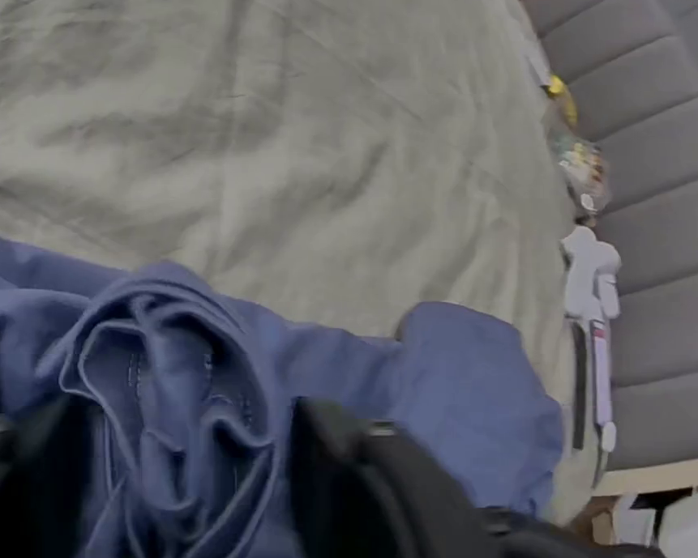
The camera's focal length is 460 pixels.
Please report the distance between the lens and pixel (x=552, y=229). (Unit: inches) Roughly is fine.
24 inches.
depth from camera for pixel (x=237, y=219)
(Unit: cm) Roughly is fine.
19 centimeters.
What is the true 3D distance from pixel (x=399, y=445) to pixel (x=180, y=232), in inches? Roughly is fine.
5 inches.
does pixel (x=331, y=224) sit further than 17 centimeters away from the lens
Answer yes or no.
Yes.
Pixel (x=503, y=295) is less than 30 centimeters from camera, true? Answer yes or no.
No.
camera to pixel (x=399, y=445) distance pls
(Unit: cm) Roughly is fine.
8 centimeters.
